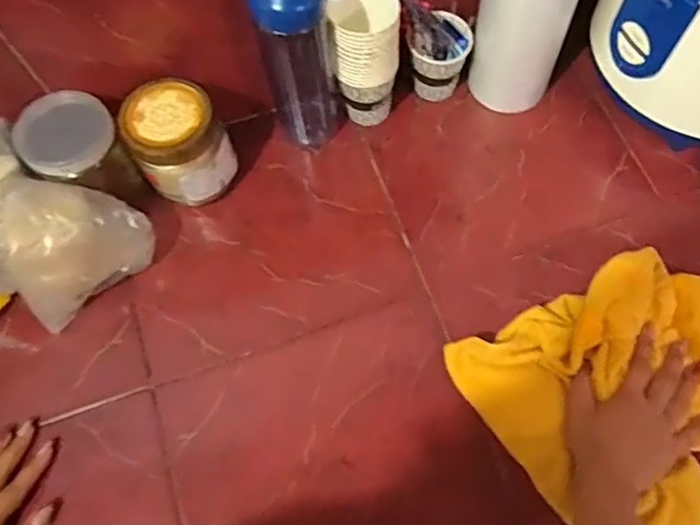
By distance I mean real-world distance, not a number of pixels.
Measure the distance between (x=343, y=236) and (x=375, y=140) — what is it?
13.4cm

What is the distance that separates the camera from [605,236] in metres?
0.67

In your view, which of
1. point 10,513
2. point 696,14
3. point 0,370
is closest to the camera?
point 696,14

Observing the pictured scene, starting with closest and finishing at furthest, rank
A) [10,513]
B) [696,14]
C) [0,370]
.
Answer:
[696,14] → [10,513] → [0,370]

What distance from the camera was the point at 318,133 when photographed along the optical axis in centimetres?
73.5

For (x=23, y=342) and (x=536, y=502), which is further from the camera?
(x=23, y=342)

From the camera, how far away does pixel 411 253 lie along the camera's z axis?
68.6cm

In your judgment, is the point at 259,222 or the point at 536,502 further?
the point at 259,222

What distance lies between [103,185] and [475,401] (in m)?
0.43

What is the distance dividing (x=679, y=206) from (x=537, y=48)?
25.1 centimetres

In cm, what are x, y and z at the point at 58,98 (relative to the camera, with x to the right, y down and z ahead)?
(-28.8, -16.5, 63.6)

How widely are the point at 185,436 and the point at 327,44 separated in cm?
41.5

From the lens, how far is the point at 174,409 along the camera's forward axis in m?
0.64

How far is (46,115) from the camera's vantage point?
0.63 metres

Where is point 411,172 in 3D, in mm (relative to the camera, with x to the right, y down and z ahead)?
(75, -108, 725)

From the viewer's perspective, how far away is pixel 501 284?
66.3 centimetres

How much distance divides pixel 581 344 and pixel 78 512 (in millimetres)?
502

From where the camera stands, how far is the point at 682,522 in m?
0.55

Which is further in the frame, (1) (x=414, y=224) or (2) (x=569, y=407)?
(1) (x=414, y=224)

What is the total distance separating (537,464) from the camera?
0.58 meters

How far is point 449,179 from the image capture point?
2.360 feet

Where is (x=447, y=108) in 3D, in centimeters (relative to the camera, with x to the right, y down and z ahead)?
(12.4, -19.4, 75.7)

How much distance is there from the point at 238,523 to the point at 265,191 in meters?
0.35
